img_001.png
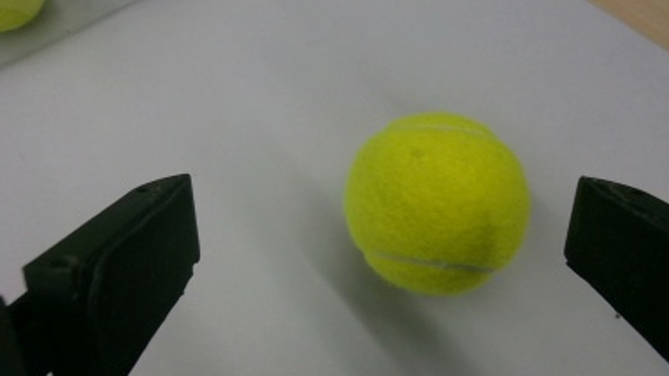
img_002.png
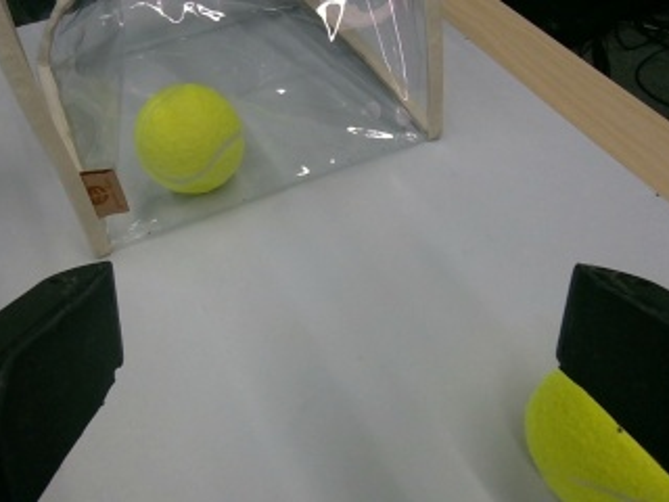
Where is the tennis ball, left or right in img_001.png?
right
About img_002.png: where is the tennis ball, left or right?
left
